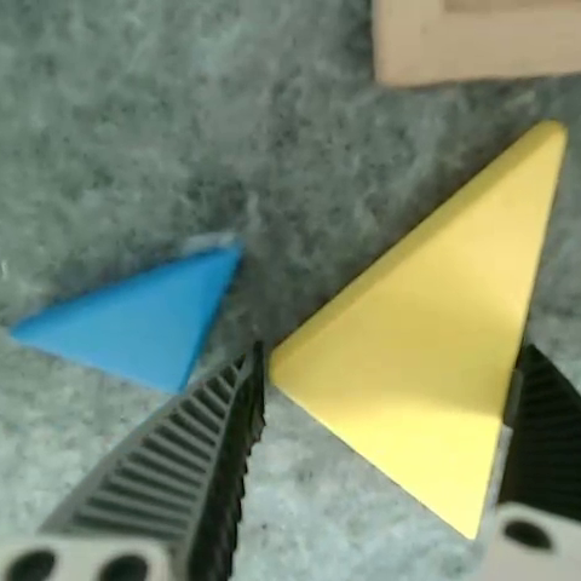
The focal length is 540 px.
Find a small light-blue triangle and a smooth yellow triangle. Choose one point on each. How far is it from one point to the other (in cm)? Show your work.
Small light-blue triangle: pixel (142, 327), depth ≈ 10.9 cm
Smooth yellow triangle: pixel (402, 366), depth ≈ 11.4 cm
Offset across the image ≈ 5.3 cm
Depth offset = 11.4 - 10.9 = 0.5 cm
Total distance = sqrt(offset across the image^2 + depth offset^2) = sqrt(5.3^2 + 0.5^2) = 5.3 cm
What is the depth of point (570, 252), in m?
0.113
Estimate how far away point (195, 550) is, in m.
0.076
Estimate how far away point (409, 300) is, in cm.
10.8
